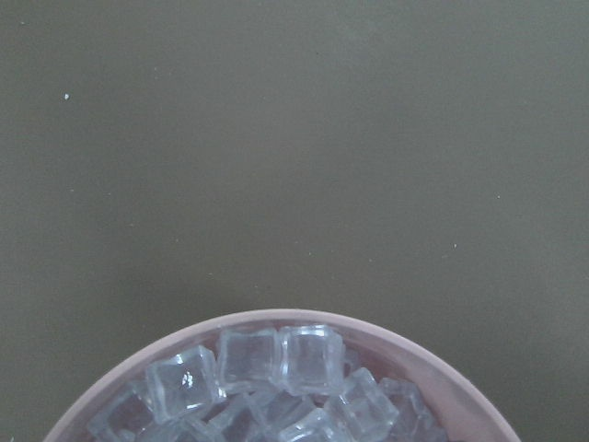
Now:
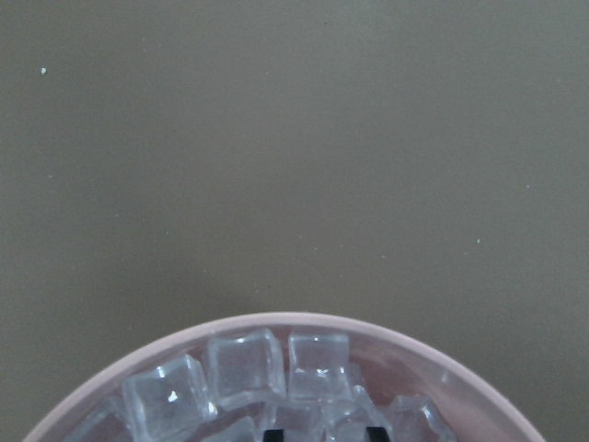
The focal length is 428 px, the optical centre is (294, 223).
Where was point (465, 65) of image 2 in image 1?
[442, 89]
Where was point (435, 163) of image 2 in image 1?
[416, 176]
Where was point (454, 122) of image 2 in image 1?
[432, 140]
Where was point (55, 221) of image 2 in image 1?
[76, 230]
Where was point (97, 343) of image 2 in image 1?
[113, 340]
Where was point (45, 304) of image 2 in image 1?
[67, 304]
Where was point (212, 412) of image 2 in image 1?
[221, 395]
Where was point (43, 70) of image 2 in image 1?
[66, 96]
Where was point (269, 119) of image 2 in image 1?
[267, 138]
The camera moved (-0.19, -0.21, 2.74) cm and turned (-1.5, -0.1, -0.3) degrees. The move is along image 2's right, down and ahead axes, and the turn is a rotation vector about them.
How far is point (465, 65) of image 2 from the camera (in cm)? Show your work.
Same point in image 1: (442, 89)
Lens distortion: small
Corrected for the turn = (442, 89) rotated by (1.5, 0.1, 0.3) degrees = (445, 77)
Shift in x = 445 − 465 = -20 px
Pixels from centre = 445 − 294 = 151 px
Depth = (focal length × move right − pixels from centre × move ahead) ÷ shift = (428 × (-0.19) − 151 × 2.74) ÷ (-20) = (-81.32 − 413.74) ÷ (-20) = -495.06 ÷ (-20) = 24.8 cm
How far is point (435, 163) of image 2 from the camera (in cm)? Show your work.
Same point in image 1: (416, 176)
Lens distortion: small
Corrected for the turn = (416, 176) rotated by (1.5, 0.1, 0.3) degrees = (417, 165)
Shift in x = 417 − 435 = -18 px
Pixels from centre = 417 − 294 = 123 px
Depth = (focal length × move right − pixels from centre × move ahead) ÷ shift = (428 × (-0.19) − 123 × 2.74) ÷ (-18) = (-81.32 − 337.02) ÷ (-18) = -418.34 ÷ (-18) = 23.2 cm
